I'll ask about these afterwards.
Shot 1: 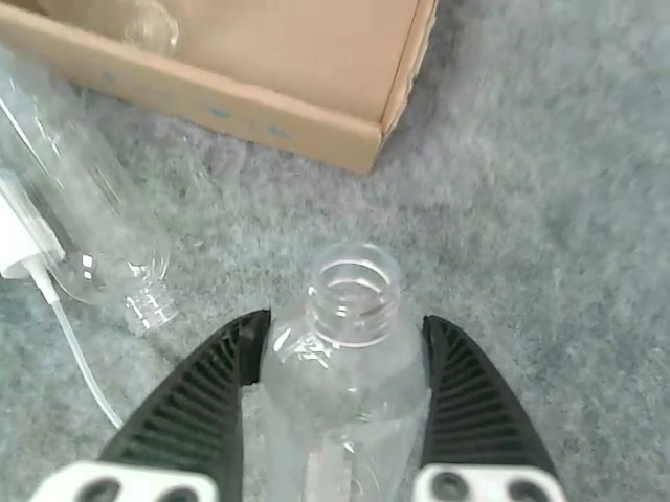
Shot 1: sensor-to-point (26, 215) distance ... 19.6 cm
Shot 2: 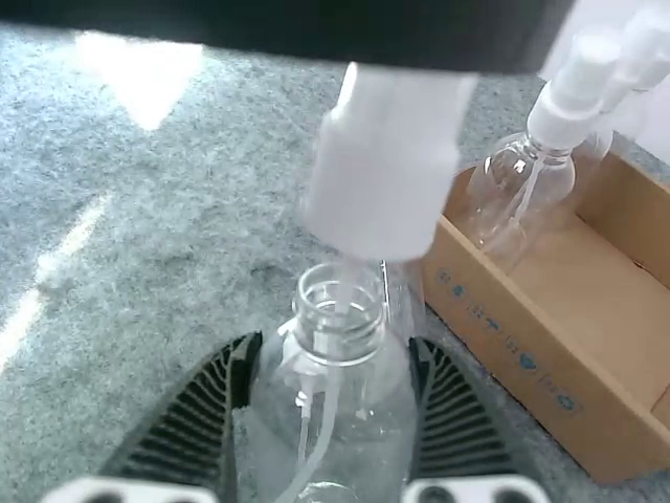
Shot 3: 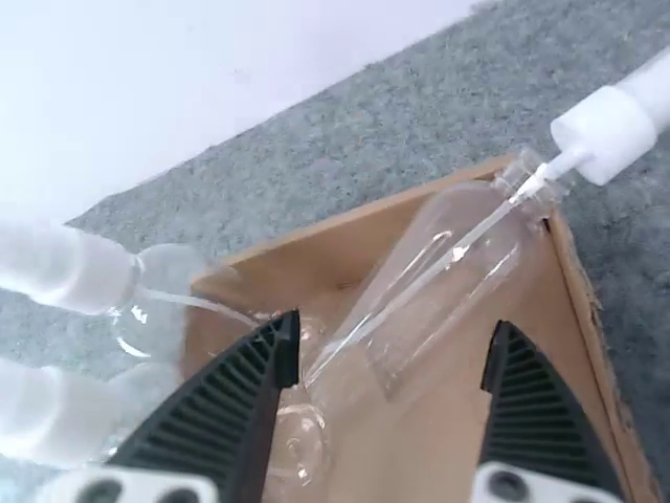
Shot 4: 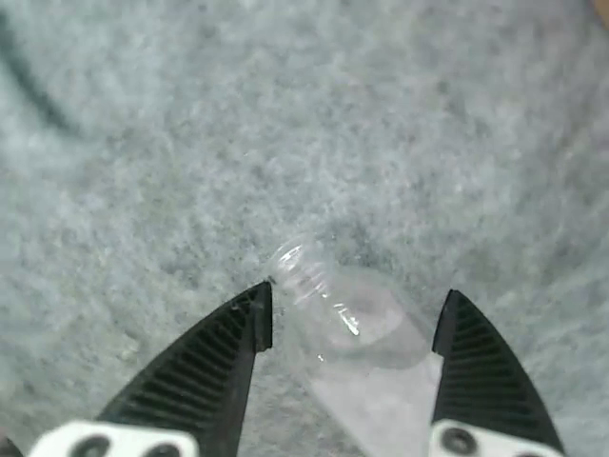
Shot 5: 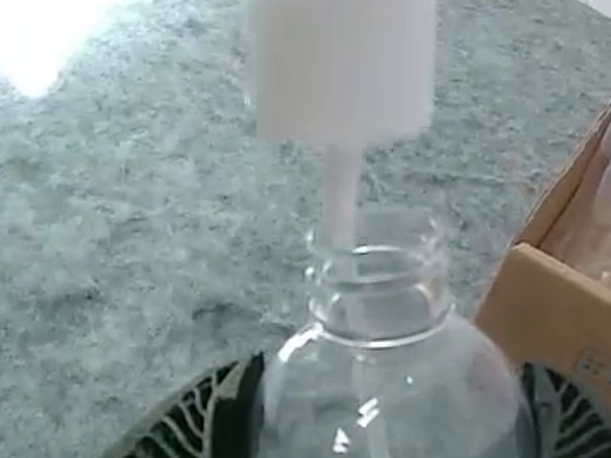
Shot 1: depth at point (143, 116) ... 21.9 cm
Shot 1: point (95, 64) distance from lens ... 18.2 cm
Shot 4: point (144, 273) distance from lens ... 15.1 cm
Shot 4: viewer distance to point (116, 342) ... 16.2 cm
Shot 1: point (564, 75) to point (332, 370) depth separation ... 11.3 cm
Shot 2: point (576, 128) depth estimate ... 19.6 cm
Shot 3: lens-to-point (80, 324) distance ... 38.9 cm
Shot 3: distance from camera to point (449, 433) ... 20.7 cm
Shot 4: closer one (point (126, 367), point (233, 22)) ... point (233, 22)
